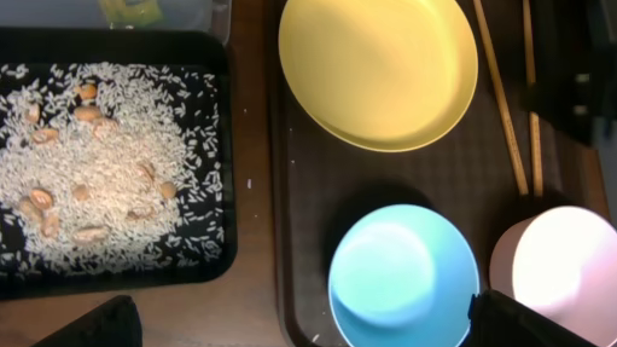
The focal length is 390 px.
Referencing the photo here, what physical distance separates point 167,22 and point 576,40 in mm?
410

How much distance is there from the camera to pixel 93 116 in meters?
0.303

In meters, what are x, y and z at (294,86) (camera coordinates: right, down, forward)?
(-0.012, -0.072, 0.325)

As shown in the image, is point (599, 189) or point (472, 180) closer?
point (472, 180)

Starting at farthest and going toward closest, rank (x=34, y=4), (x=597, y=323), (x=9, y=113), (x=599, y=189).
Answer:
(x=599, y=189)
(x=597, y=323)
(x=9, y=113)
(x=34, y=4)

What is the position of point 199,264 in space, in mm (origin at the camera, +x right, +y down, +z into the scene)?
(-85, 71, 305)

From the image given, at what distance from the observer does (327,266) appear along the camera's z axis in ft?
1.065

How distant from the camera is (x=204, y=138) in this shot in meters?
0.320

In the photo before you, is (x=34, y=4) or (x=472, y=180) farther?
(x=472, y=180)

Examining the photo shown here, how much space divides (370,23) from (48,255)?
12.95 inches

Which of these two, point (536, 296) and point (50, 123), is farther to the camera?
point (536, 296)

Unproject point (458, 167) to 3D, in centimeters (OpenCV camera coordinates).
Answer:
(13.8, -0.6, 36.4)

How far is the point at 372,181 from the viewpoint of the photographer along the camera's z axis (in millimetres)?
344

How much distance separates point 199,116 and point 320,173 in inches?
4.37

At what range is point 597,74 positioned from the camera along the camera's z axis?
0.823ft

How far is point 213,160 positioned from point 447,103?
8.55 inches

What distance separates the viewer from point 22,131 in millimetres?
292

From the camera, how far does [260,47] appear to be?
0.343 m

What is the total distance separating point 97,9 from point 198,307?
228 millimetres

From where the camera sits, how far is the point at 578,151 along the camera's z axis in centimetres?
39.5

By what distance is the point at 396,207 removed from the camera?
300 mm

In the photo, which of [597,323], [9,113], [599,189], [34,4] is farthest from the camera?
[599,189]

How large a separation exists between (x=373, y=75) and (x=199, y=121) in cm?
16.0
